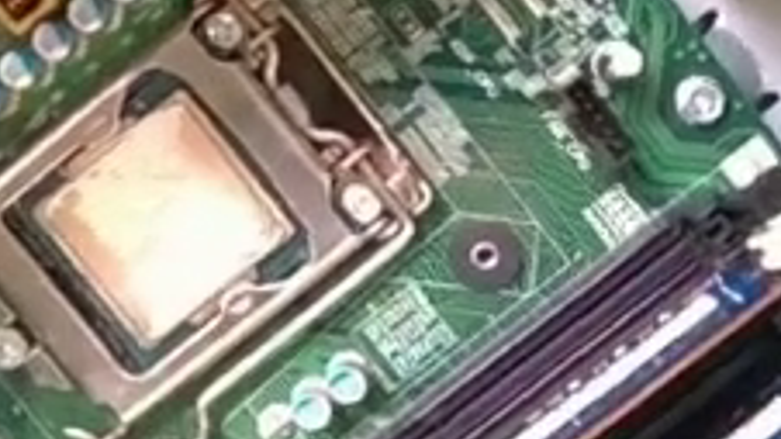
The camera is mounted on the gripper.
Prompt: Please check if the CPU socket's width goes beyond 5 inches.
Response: no

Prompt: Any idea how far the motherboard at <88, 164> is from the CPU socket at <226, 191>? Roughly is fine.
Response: 1 inch

